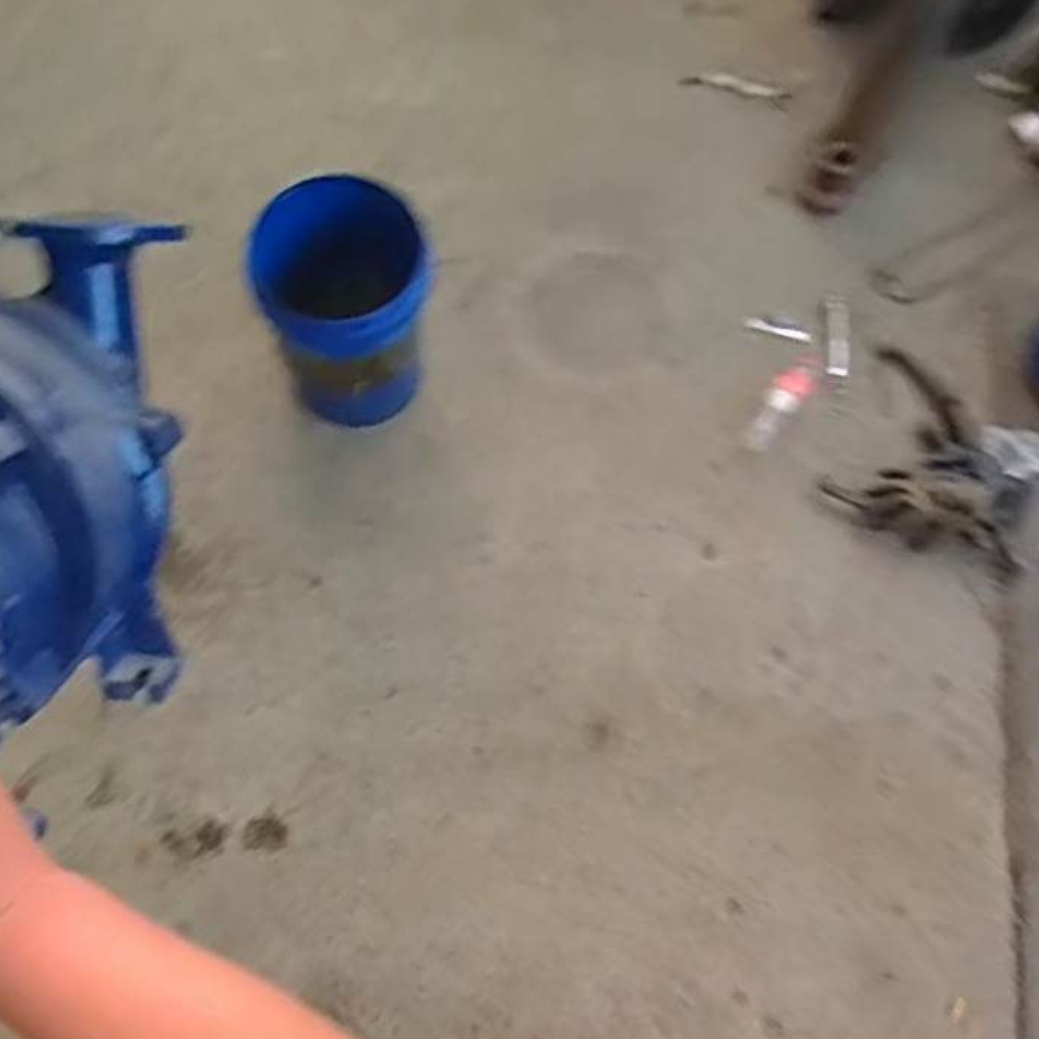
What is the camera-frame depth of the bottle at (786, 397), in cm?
163.3
